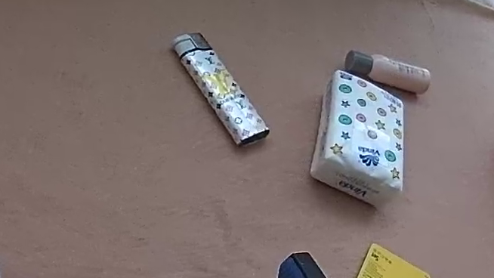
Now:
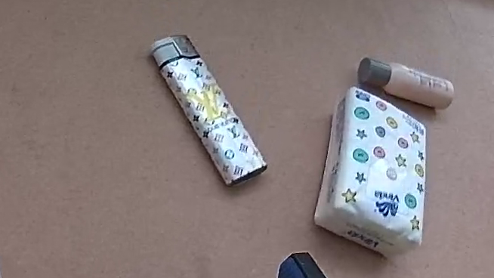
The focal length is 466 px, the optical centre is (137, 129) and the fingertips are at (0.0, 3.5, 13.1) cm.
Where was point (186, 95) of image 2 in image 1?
[202, 77]
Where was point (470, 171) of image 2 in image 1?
[450, 145]
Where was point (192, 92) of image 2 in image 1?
[207, 75]
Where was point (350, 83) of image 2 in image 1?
[337, 68]
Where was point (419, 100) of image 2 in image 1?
[400, 86]
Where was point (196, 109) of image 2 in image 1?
[210, 87]
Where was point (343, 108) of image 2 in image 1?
[330, 86]
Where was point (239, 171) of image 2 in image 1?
[246, 133]
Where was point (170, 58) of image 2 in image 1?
[188, 50]
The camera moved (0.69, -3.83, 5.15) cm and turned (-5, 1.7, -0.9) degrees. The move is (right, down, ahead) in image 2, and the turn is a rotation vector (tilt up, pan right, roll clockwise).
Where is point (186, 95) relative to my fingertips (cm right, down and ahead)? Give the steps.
Match in image 1: (202, 77)
Lens distortion: small
Corrected for the turn = (202, 77) rotated by (5, -1.7, 0.9) degrees = (190, 37)
Shift in y = 37 - 95 = -58 px
Pixels from centre = 37 - 129 = -92 px
Depth = (focal length * move down - pixels from centre * move ahead) / shift = (466 * (-3.83) - (-92) * 5.15) / (-58) = (-1784.78 - (-473.8)) / (-58) = -1310.98 / (-58) = 22.6 cm
Right of the camera = (x - centre x) * depth / focal length = (186 - 137) * 22.6 / 466 = 2.4 cm
Down from the camera = (y - centre y) * depth / focal length = (95 - 129) * 22.6 / 466 = -1.6 cm
Offset = (right, down, depth) - fingertips = (2.4, -1.6, 22.6) - (0.0, 3.5, 13.1) = (2.4, -5.1, 9.5) cm
Between the fingers? no
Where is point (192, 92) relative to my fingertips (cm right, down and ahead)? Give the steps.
Match in image 1: (207, 75)
Lens distortion: small
Corrected for the turn = (207, 75) rotated by (5, -1.7, 0.9) degrees = (195, 35)
Shift in y = 35 - 92 = -57 px
Pixels from centre = 35 - 129 = -94 px
Depth = (focal length * move down - pixels from centre * move ahead) / shift = (466 * (-3.83) - (-94) * 5.15) / (-57) = (-1784.78 - (-484.1)) / (-57) = -1300.68 / (-57) = 22.8 cm
Right of the camera = (x - centre x) * depth / focal length = (192 - 137) * 22.8 / 466 = 2.7 cm
Down from the camera = (y - centre y) * depth / focal length = (92 - 129) * 22.8 / 466 = -1.8 cm
Offset = (right, down, depth) - fingertips = (2.7, -1.8, 22.8) - (0.0, 3.5, 13.1) = (2.7, -5.3, 9.7) cm
Between the fingers? no
